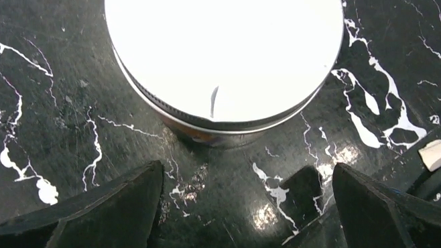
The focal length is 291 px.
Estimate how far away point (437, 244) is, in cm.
6.7
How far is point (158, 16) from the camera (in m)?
0.093
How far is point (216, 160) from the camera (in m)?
0.157
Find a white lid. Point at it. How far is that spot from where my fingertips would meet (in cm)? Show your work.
Where the fingertips would meet: at (246, 170), depth ≈ 14.9 cm
White lid: at (224, 45), depth ≈ 9.5 cm
Forward = object depth - fingertip depth = 9.5 - 14.9 = -5.4 cm
Right of the fingertips ≈ -0.6 cm
Down from the fingertips ≈ -4.7 cm
Straight-line distance = sqrt(forward^2 + right^2 + down^2) = sqrt((-5.4)^2 + (-0.6)^2 + (-4.7)^2) = 7.2 cm
